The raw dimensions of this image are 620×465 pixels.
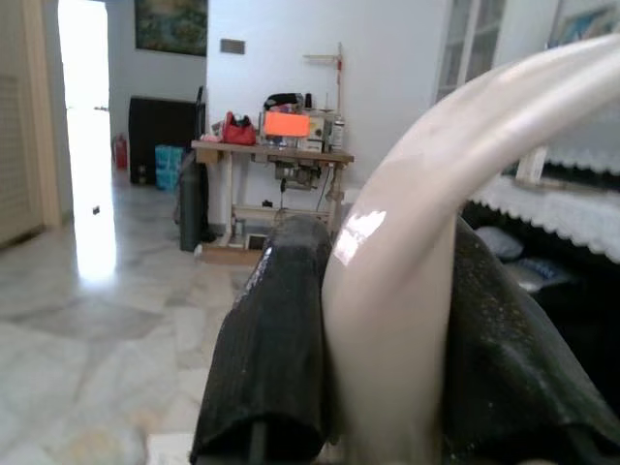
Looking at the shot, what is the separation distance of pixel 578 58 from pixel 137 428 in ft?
3.868

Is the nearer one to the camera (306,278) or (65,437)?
(306,278)

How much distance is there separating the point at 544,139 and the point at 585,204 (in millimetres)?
1175

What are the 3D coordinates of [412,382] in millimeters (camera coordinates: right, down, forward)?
(16, 24, 59)

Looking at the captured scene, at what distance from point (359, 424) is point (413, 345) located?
0.015 meters

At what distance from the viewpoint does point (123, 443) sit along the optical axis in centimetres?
95.6

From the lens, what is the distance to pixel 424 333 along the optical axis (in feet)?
0.194

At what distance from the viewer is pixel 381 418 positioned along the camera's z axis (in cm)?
6.1

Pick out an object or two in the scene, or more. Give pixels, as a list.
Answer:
- dustpan handle (465, 155)

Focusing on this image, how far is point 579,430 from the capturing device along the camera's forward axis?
7.2cm

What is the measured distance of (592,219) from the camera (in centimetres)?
100.5

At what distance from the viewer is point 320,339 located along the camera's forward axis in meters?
0.061

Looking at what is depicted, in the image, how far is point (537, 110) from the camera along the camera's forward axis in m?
0.073

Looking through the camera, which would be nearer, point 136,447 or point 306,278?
point 306,278

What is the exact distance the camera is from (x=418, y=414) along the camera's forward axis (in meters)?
0.060

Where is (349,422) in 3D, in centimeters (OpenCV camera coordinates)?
(0.6, 3.1, 6.2)

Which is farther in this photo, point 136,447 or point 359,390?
point 136,447

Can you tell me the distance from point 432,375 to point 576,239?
120.3 centimetres
